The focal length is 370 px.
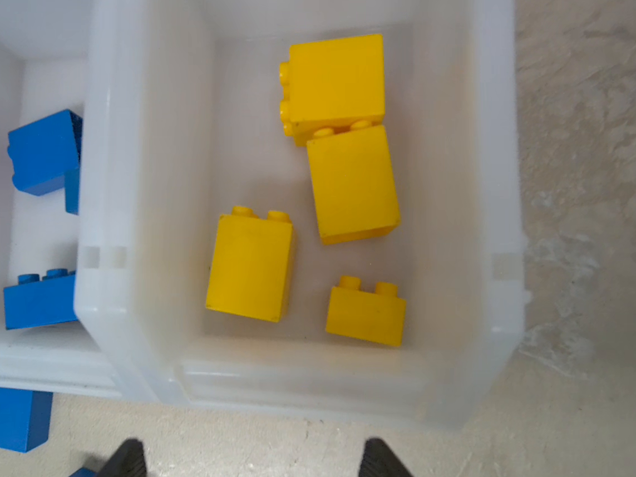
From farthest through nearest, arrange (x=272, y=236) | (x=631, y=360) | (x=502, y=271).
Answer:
(x=631, y=360), (x=272, y=236), (x=502, y=271)

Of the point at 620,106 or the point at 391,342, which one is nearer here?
the point at 391,342

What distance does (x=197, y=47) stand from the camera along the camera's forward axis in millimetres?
166

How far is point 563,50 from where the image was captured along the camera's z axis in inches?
7.72

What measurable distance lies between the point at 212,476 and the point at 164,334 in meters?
0.090

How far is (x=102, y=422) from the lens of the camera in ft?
0.601

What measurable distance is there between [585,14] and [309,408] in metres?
0.206

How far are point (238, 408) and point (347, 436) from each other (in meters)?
0.060

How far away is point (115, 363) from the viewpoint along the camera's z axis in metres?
0.128

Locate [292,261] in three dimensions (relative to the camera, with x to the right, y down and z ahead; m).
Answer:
(-0.014, 0.011, 0.181)

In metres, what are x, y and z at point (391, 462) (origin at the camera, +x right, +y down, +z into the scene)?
(0.015, 0.047, 0.086)

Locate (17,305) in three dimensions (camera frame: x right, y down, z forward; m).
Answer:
(-0.142, 0.030, 0.155)

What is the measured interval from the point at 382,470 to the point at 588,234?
0.153m

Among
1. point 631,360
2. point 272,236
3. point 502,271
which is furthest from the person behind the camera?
point 631,360

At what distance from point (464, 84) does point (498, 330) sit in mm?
66

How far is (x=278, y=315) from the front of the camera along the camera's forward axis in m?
0.151

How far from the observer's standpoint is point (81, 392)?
0.497 ft

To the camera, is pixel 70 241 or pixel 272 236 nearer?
pixel 272 236

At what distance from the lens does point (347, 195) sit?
0.158 meters

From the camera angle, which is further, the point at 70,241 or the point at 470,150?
the point at 70,241

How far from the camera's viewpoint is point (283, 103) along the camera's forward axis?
16.4cm

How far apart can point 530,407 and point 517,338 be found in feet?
0.301

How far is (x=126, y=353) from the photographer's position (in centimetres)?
12.3
